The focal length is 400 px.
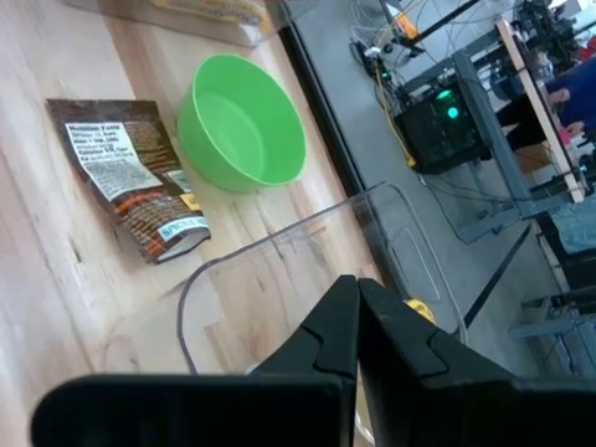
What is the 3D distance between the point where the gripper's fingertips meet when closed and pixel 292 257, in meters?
0.278

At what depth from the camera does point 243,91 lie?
0.378 m

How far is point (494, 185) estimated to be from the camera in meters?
3.307

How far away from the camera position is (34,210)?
242 mm

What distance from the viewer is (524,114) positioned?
2837 mm

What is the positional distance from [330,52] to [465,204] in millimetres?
1643

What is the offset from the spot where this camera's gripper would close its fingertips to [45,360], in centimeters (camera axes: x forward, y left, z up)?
(11.3, 15.2, -5.5)

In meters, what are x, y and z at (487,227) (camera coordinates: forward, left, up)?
(3.125, -1.511, -0.035)

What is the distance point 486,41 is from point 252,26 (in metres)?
2.927

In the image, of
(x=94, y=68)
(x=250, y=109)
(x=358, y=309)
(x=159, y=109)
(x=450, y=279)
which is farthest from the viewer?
(x=450, y=279)

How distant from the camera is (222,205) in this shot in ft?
1.132

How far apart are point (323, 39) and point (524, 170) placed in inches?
70.19

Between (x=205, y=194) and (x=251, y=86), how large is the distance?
115 mm

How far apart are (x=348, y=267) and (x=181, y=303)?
0.962 ft

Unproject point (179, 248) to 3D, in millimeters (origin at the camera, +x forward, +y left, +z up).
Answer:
(282, 81, -18)

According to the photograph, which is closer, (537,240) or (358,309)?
(358,309)

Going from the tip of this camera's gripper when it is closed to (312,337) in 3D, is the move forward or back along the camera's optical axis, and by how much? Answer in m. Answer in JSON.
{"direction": "back", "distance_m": 0.039}

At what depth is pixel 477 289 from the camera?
9.941 feet

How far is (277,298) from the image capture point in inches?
13.91

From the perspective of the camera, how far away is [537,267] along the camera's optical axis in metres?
4.467

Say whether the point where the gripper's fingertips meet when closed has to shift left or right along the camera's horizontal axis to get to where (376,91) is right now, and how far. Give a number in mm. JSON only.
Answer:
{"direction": "right", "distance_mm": 562}

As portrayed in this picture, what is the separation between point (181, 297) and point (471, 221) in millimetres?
3416

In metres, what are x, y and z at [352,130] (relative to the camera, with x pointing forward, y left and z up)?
(2.449, -0.332, 0.564)

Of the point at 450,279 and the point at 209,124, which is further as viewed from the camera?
the point at 450,279

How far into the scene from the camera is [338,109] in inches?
95.45

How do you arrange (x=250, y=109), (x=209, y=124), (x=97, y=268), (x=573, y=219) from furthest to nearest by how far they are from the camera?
(x=573, y=219) > (x=250, y=109) > (x=209, y=124) > (x=97, y=268)

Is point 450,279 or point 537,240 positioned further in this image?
point 537,240
